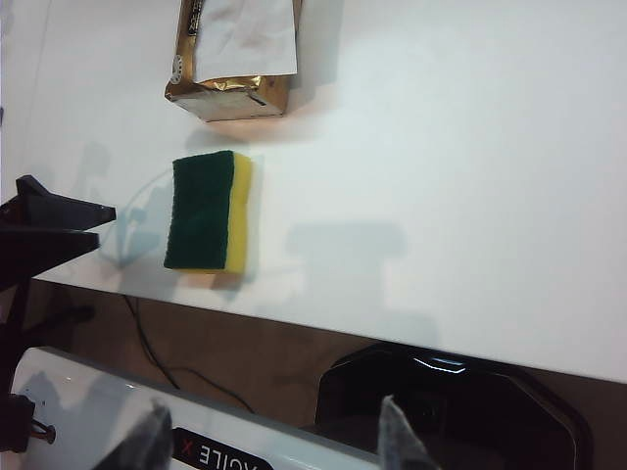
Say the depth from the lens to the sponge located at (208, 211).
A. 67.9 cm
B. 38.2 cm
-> B
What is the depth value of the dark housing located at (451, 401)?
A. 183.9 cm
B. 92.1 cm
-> B
